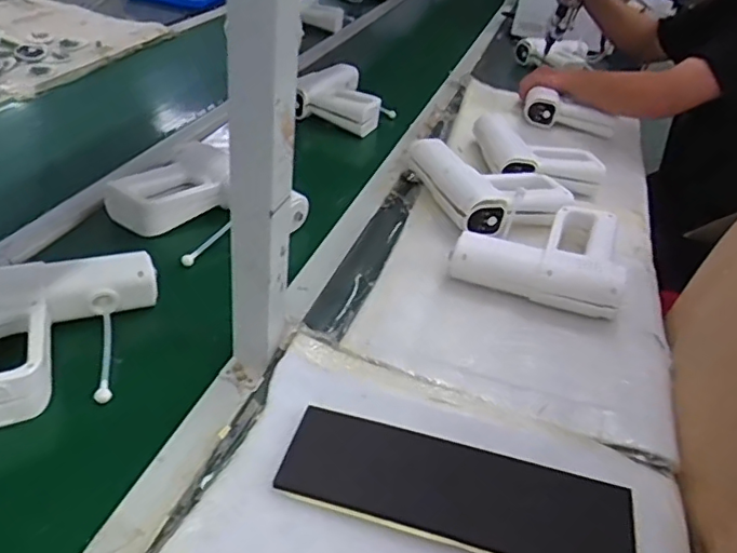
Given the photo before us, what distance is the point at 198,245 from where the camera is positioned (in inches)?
30.05

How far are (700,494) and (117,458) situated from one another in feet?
1.939

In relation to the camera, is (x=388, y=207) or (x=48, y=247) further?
(x=388, y=207)

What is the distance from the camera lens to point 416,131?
1.169 m

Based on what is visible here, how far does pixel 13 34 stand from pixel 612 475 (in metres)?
1.427

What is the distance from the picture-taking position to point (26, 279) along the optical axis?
2.068 feet

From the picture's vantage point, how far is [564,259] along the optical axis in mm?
755

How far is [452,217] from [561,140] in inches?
19.58

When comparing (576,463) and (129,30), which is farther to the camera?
(129,30)

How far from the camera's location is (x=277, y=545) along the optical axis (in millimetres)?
478

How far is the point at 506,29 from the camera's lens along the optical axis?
1.927 meters

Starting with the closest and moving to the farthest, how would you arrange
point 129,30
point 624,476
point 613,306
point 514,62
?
point 624,476 → point 613,306 → point 129,30 → point 514,62

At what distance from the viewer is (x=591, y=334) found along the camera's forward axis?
28.02 inches

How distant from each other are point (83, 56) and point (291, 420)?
107.0 cm

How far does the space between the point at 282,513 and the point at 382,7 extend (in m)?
1.964

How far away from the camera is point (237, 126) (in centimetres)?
48.3

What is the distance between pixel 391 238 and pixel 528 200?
0.218 meters

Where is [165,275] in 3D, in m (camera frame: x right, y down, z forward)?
(-0.260, -0.001, 0.784)

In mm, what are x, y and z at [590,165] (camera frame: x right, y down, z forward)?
(375, -187, 1032)

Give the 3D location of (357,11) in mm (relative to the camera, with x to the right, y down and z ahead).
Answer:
(-40, -930, 2145)

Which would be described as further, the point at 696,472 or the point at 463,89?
the point at 463,89

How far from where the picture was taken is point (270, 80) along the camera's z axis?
1.470 feet

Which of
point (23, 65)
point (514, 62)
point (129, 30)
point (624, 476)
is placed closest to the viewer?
point (624, 476)
